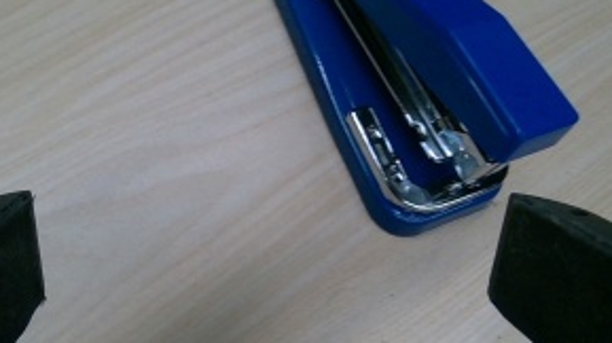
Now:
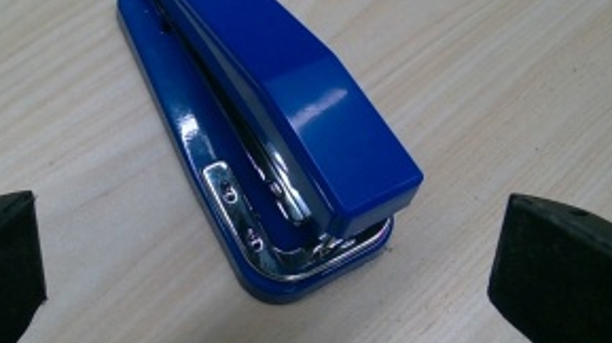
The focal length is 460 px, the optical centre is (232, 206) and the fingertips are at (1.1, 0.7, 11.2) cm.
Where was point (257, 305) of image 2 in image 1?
[382, 235]
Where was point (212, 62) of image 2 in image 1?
[380, 19]
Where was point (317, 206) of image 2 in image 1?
[487, 133]
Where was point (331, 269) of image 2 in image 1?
[453, 209]
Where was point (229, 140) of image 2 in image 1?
[376, 91]
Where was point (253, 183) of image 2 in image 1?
[396, 127]
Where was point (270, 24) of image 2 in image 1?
out of view
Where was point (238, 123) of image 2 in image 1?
[389, 76]
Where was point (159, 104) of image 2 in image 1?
[306, 58]
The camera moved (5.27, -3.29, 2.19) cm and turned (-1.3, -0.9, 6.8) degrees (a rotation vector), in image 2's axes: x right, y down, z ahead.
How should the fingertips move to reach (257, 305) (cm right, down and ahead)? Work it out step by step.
Match in image 1: (382, 235)
Lens distortion: small
Corrected for the turn = (382, 235) rotated by (1.3, 0.9, -6.8) degrees = (392, 206)
Shift in x = 392 − 257 = 135 px
Pixels from centre = 392 − 232 = 160 px
Depth = (focal length × move right − pixels from centre × move ahead) ÷ shift = (460 × 5.27 − 160 × 2.19) ÷ 135 = (2424.2 − 350.4) ÷ 135 = 2073.8 ÷ 135 = 15.4 cm
Right of the camera = (x − centre x) × depth ÷ focal length = (257 − 232) × 15.4 ÷ 460 = 0.8 cm
Down from the camera = (y − centre y) × depth ÷ focal length = (305 − 206) × 15.4 ÷ 460 = 3.3 cm
Offset = (right, down, depth) − fingertips = (0.8, 3.3, 15.4) − (1.1, 0.7, 11.2) = (-0.3, 2.6, 4.2) cm
Would closing now pinch that exact spot? no
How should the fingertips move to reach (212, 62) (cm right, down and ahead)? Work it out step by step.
Match in image 1: (380, 19)
Lens distortion: small
Corrected for the turn = (380, 19) rotated by (1.3, 0.9, -6.8) degrees = (365, -11)
Shift in x = 365 − 212 = 153 px
Pixels from centre = 365 − 232 = 133 px
Depth = (focal length × move right − pixels from centre × move ahead) ÷ shift = (460 × 5.27 − 133 × 2.19) ÷ 153 = (2424.2 − 291.27) ÷ 153 = 2132.93 ÷ 153 = 13.9 cm
Right of the camera = (x − centre x) × depth ÷ focal length = (212 − 232) × 13.9 ÷ 460 = -0.6 cm
Down from the camera = (y − centre y) × depth ÷ focal length = (62 − 206) × 13.9 ÷ 460 = -4.4 cm
Offset = (right, down, depth) − fingertips = (-0.6, -4.4, 13.9) − (1.1, 0.7, 11.2) = (-1.7, -5.1, 2.7) cm
Would closing now pinch that exact spot? no
